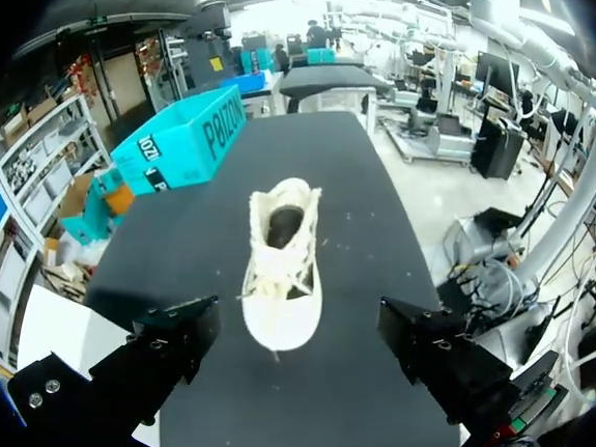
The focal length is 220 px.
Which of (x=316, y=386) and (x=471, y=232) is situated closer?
(x=316, y=386)

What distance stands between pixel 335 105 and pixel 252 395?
3.168 meters

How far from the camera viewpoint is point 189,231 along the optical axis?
0.387 m

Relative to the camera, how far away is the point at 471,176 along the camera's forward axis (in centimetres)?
155.7

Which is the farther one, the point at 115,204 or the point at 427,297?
the point at 115,204

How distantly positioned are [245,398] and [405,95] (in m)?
3.485

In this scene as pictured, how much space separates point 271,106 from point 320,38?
252.1cm

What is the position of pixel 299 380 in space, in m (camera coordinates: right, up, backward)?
(0.001, -0.178, -0.204)

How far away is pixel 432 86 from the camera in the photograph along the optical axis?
2.325m

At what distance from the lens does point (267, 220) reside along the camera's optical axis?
276 mm

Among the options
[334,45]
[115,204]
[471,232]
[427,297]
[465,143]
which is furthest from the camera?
[334,45]

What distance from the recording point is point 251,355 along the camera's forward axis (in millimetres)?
229

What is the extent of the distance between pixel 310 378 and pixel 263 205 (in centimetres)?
22.0

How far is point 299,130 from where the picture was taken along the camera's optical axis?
642mm

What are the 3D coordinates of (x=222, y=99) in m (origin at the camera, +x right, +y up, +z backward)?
(-0.220, 0.363, -0.538)

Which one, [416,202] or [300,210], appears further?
[416,202]

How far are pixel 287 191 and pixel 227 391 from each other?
28.7cm

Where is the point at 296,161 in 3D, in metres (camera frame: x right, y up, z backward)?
(-0.002, 0.149, -0.511)

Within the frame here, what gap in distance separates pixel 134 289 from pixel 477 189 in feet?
7.331

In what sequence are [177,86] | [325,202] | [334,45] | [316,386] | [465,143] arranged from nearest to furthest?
1. [316,386]
2. [325,202]
3. [465,143]
4. [334,45]
5. [177,86]

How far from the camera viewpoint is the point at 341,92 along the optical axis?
1180mm

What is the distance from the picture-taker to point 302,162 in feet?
1.661

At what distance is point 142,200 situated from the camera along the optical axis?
0.488 m
